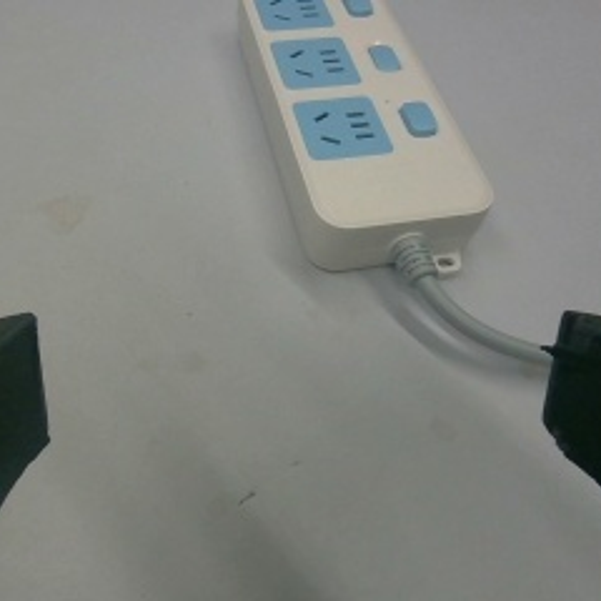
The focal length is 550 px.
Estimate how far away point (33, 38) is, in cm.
28.8
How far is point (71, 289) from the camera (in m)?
0.21
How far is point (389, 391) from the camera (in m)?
0.19
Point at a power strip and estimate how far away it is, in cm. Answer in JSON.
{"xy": [381, 176], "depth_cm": 20.5}
